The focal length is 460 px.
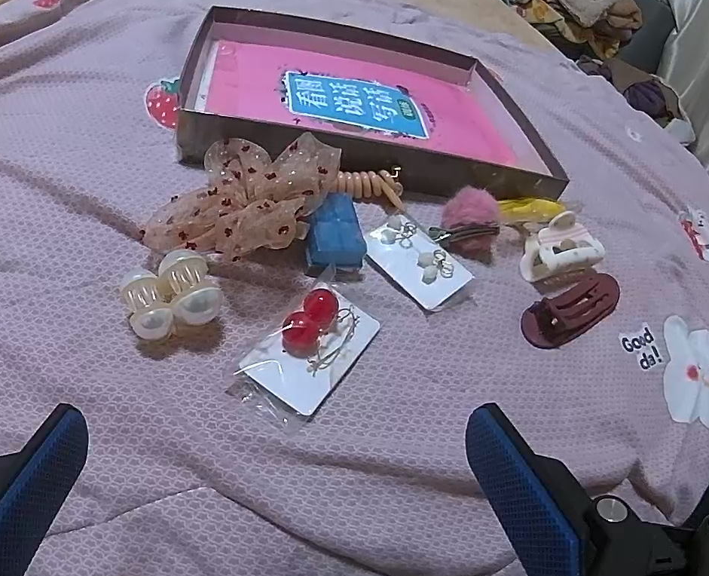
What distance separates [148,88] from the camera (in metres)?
0.317

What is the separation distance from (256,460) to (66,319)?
0.111 meters

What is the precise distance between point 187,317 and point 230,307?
2.8cm

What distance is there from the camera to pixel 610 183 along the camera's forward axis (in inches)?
17.98

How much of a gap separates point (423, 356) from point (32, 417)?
188mm

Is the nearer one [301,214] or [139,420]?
[139,420]

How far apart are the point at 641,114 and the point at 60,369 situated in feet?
3.165

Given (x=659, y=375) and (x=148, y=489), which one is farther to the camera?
(x=659, y=375)

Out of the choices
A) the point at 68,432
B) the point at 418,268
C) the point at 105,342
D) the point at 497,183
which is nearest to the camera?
the point at 68,432

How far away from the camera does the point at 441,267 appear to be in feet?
0.875

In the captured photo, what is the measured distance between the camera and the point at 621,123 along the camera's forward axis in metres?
0.623

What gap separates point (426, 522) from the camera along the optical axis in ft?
0.603

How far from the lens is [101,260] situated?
0.212m

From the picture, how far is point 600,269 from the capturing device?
34.0cm

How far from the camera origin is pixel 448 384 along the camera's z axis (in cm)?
23.0

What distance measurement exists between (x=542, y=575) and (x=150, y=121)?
34.2 centimetres

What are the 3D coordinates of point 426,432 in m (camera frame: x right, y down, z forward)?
(0.035, 0.067, 0.208)

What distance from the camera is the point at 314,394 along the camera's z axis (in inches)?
7.89

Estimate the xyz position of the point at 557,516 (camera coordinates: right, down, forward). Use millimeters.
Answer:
(39, 41, 72)

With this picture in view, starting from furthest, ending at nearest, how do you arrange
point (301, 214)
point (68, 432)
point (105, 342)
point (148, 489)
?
point (301, 214)
point (105, 342)
point (148, 489)
point (68, 432)

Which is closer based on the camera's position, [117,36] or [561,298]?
[561,298]

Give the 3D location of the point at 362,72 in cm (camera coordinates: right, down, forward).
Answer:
(1.5, -21.9, 44.0)

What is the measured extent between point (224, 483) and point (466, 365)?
0.137m
